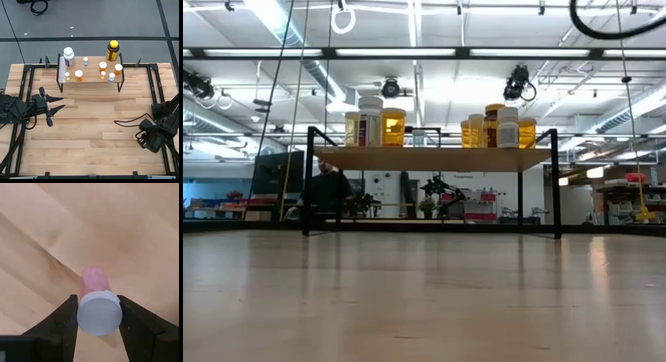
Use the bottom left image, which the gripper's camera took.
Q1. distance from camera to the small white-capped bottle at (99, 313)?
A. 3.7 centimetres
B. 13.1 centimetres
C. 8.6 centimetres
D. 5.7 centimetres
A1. C

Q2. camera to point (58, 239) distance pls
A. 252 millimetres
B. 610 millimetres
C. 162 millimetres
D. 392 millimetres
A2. C

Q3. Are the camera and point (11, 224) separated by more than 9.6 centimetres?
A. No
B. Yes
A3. B

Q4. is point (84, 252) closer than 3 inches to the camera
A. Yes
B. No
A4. B

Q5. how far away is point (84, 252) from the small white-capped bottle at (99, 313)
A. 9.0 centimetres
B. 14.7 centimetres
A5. A

